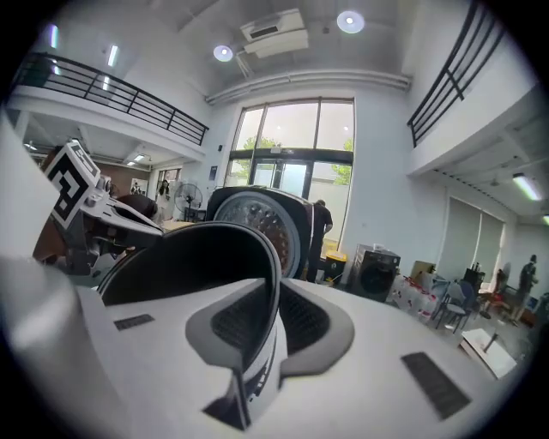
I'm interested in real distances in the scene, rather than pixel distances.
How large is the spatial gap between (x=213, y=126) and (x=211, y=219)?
5.14m

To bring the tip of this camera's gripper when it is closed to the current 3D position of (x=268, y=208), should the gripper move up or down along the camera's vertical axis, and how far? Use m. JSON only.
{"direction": "up", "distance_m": 0.068}

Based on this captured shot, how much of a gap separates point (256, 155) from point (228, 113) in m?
2.07

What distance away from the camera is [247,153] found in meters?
3.52

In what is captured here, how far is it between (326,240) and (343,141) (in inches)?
92.82

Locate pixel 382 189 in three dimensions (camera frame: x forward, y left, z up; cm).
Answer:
(205.6, -207.5, 53.6)

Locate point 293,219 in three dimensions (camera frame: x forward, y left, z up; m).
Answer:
(0.222, -0.032, -0.004)

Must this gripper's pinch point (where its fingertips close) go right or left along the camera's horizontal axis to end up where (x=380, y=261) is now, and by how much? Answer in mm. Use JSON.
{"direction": "right", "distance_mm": 1482}

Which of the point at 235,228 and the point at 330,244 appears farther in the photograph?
the point at 330,244

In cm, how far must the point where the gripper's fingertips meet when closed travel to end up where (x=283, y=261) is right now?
14.9

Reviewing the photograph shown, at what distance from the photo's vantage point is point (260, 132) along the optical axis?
11.153ft

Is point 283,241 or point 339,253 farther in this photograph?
point 339,253

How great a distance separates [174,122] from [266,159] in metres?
3.05

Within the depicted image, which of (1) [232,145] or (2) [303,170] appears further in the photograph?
(1) [232,145]

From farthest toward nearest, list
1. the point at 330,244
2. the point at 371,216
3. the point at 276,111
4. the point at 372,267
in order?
the point at 276,111 → the point at 330,244 → the point at 371,216 → the point at 372,267

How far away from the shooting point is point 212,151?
3.74 m

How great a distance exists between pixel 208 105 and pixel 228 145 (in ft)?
6.67

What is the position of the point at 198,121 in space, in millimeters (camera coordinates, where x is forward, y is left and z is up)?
(3405, 2593, 3238)

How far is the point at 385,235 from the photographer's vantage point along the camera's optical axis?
202.2cm

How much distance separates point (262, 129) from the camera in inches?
133.72

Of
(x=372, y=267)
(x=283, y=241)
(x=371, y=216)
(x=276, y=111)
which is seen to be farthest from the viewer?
(x=276, y=111)

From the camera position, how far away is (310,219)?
21.2cm

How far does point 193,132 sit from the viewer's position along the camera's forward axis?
11.309 ft

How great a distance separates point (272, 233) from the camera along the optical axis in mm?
253

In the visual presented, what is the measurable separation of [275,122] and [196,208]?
3.48 meters

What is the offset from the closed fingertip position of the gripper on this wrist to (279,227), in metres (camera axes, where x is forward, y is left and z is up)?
(0.136, -0.015, 0.032)

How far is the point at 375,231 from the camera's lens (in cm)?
211.1
